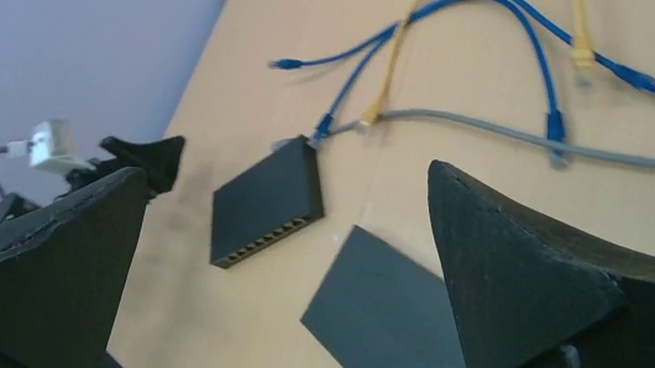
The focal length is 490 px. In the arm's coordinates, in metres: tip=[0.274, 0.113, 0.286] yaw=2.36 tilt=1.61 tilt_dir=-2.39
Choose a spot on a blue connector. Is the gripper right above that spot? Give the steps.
Blue connector: pixel (556, 130)
Where the gripper would land: (591, 363)
Error right in the picture: about 0.042 m (measured in the arm's xy plane; from this camera angle, the point appears left of the landing spot)
Error up in the picture: about 0.148 m
Picture right, in the arm's axes = (cos(yaw), sin(yaw)) = (cos(2.36), sin(2.36)) = (-0.710, 0.704)
Picture up, in the arm's axes = (-sin(yaw), cos(yaw)) = (-0.704, -0.710)
Move = error right * picture right + error up * picture up = 0.042 * (-0.710, 0.704) + 0.148 * (-0.704, -0.710) = (-0.134, -0.076) m
Goal = tip + move = (0.274, 0.113) + (-0.134, -0.076) = (0.140, 0.037) m
Length of the move = sqrt((-0.134)^2 + (-0.076)^2) = 0.154 m
Lined up (within 0.02 m)? 0.154 >= 0.02, so no
